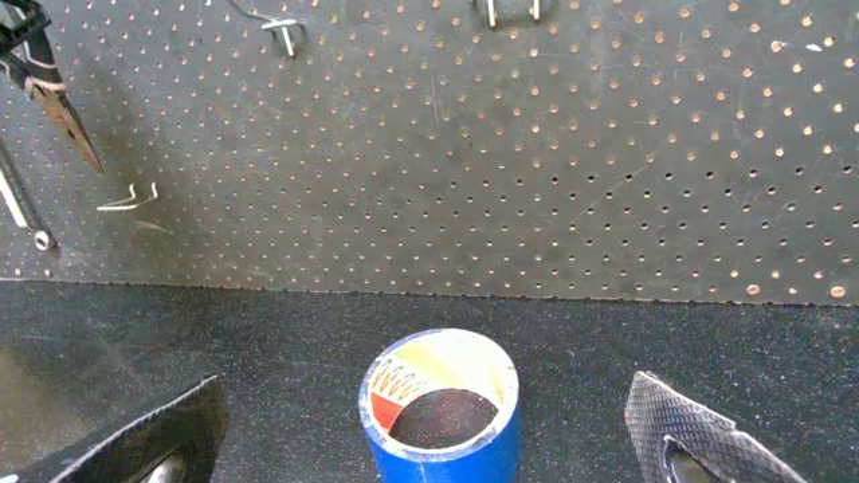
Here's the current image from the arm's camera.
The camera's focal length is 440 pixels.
[request] Viewed from the camera, which direction does the tape roll at pixel 443,376 move if it trades places with the pliers at pixel 31,67: right or left?
Options: right | left
[reply] left
[request] If the left and right halves of the photo were swapped, would the pliers at pixel 31,67 end up in the left half?
Options: no | yes
[reply] no
